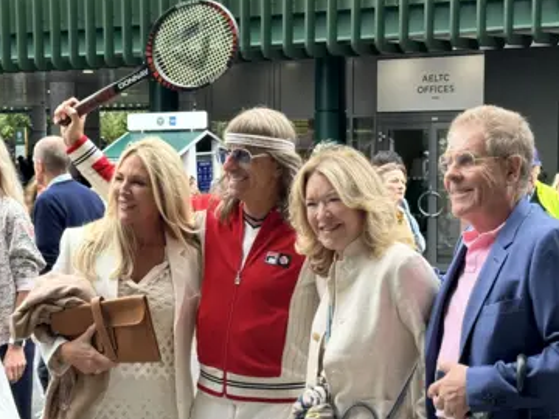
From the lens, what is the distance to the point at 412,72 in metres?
23.2

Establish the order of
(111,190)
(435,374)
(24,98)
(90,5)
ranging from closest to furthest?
(435,374) < (111,190) < (90,5) < (24,98)

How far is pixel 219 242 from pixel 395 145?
19.9 m

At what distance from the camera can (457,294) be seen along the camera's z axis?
362 centimetres

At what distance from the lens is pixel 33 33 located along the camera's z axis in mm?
24311

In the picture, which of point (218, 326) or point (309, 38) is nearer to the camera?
point (218, 326)

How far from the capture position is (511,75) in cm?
2189

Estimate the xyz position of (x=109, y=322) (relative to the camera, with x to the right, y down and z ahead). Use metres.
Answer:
(-0.56, 0.37, 3.95)

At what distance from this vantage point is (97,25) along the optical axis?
2349cm

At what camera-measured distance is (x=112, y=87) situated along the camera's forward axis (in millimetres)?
4913

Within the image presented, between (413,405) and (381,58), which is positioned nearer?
(413,405)

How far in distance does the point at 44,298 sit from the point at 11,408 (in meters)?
1.37

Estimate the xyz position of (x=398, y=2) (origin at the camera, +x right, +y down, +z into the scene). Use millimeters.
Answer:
(1958, -3425, 20404)

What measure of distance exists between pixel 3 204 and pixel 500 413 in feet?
10.5

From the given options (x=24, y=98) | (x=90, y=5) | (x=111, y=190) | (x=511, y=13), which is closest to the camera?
(x=111, y=190)

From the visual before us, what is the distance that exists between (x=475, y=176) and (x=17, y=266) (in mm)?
2959

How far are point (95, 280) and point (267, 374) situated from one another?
714 millimetres

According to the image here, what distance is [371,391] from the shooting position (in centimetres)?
369

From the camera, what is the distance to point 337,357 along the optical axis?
3.68 m

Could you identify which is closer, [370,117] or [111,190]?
[111,190]

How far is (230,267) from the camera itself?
4.08 meters

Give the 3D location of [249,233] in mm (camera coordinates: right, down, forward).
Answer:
(-103, 82, 4127)

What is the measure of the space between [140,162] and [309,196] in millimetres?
685
